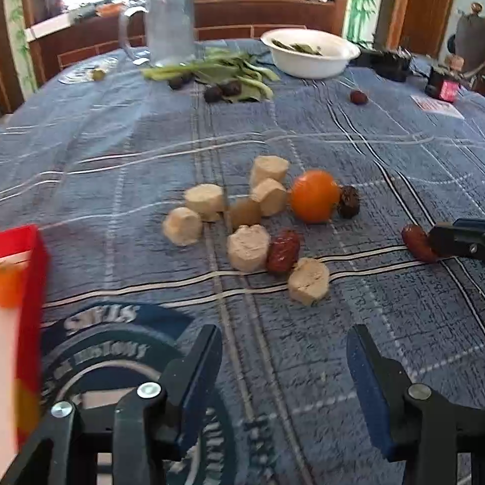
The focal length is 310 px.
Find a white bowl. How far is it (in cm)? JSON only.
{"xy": [323, 69], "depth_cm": 38.0}
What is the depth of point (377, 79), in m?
0.443
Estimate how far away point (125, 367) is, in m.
0.138
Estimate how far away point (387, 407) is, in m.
0.071
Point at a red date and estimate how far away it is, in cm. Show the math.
Position in the image: (284, 249)
Endpoints: (279, 274), (288, 230)
Span in the image = √((288 - 279)² + (274 - 230)²) = 45 px
True span ≈ 2.7 cm
Depth = focal length · true span / span in the image = 310 · 2.7 / 45 = 18.6 cm
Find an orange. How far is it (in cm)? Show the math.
Position in the image: (315, 191)
Endpoints: (302, 220), (325, 171)
Span in the image = √((325 - 302)² + (220 - 171)²) = 54 px
True span ≈ 3.6 cm
Depth = focal length · true span / span in the image = 310 · 3.6 / 54 = 20.7 cm
